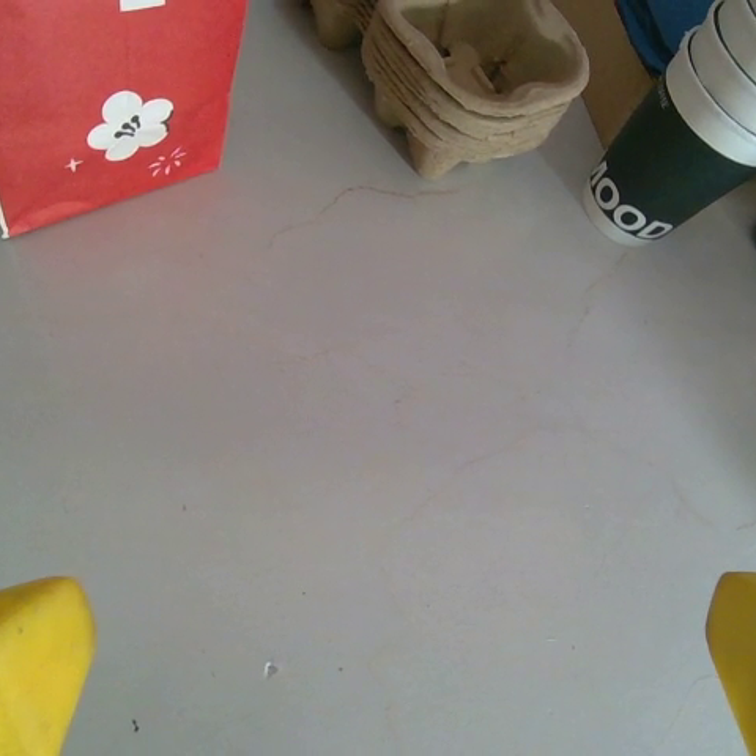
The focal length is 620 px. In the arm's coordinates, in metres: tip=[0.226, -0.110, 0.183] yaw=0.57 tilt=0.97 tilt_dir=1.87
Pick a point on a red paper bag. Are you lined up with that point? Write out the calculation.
Red paper bag: pixel (66, 109)
Spot straight below the gripper: (238, 658)
Gap right in the picture ≈ -0.091 m
Gap up in the picture ≈ 0.180 m
Picture right, in the arm's axes = (cos(yaw), sin(yaw)) = (cos(0.57), sin(0.57)) = (0.842, 0.540)
Picture up, in the arm's axes = (-sin(yaw), cos(yaw)) = (-0.540, 0.842)
Move = gap right × picture right + gap up × picture up = -0.091 × (0.842, 0.540) + 0.180 × (-0.540, 0.842) = (-0.174, 0.102) m
Target = tip + move = (0.226, -0.110) + (-0.174, 0.102) = (0.052, -0.008) m
Length of the move = √((-0.174)² + 0.102²) = 0.202 m
Lined up (within 0.02 m)? 0.202 ≥ 0.02, so no
